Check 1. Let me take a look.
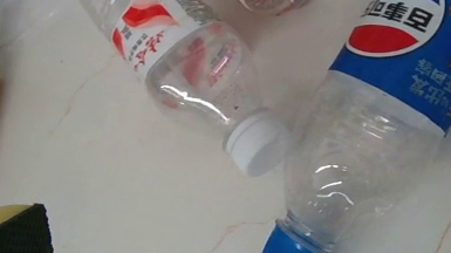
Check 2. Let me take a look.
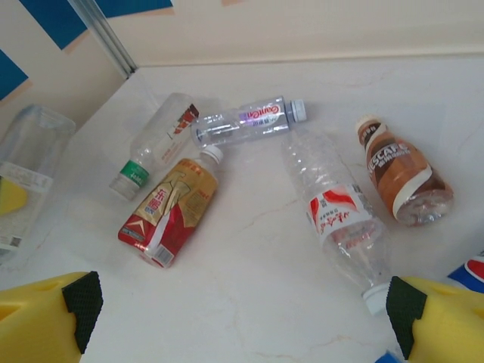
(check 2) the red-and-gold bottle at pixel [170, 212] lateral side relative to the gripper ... left
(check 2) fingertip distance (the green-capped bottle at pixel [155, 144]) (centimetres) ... 41.8
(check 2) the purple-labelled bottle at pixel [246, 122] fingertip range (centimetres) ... 37.4
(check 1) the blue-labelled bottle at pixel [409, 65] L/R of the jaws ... right
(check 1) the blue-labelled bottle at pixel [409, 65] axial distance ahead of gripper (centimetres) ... 11.5
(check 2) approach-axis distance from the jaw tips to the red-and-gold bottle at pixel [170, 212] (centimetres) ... 24.7
